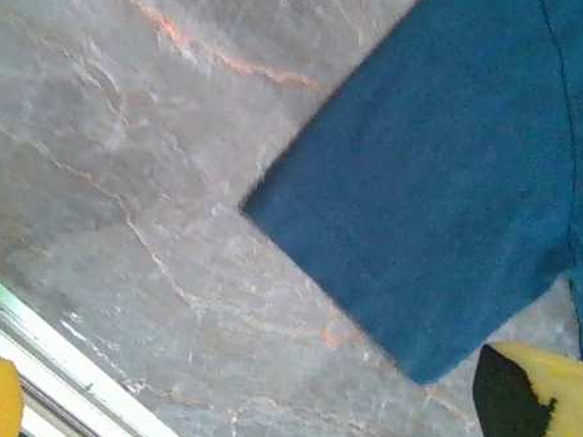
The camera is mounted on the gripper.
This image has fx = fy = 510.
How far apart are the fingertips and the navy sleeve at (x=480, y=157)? 0.238 m
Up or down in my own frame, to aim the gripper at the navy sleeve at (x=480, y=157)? down
